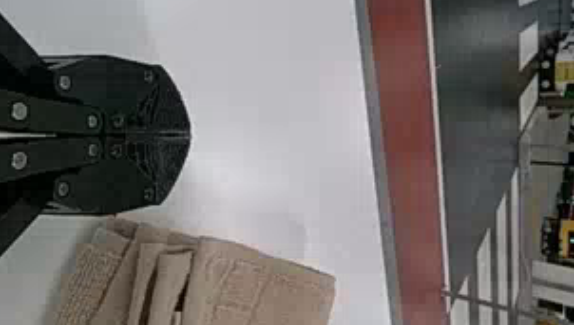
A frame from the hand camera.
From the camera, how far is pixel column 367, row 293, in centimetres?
It's 49.6 cm away.
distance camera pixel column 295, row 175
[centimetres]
37.5 cm, roughly.
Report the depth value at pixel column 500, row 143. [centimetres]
Around 504.4 cm.
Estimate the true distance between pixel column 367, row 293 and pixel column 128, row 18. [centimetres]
My estimate is 39.7 cm.
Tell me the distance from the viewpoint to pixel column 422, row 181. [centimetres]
Roughly 290.8 cm from the viewpoint.
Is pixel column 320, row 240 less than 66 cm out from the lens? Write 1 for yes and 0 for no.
1
